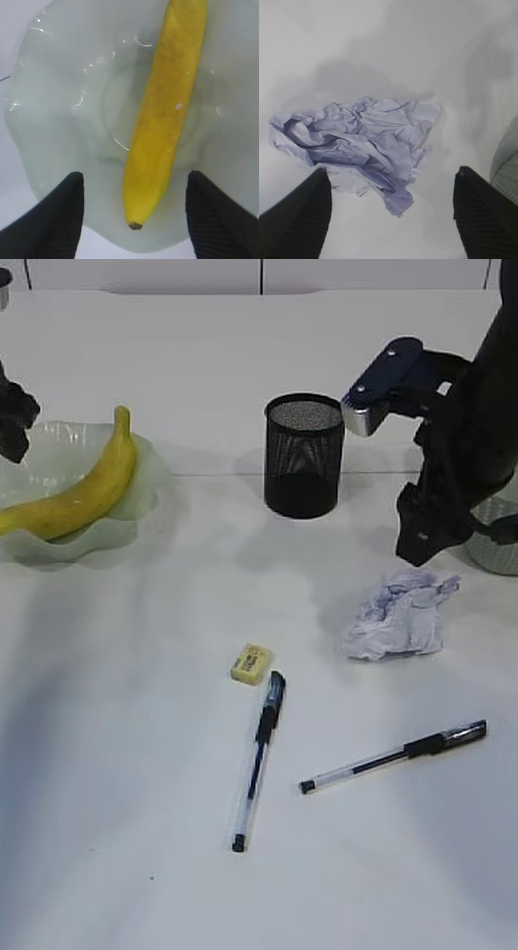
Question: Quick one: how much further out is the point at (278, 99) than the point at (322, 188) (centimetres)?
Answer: by 10.1 centimetres

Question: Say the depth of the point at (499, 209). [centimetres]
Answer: The camera is 8.2 centimetres from the point at (499, 209).

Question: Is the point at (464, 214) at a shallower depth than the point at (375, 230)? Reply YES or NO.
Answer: YES

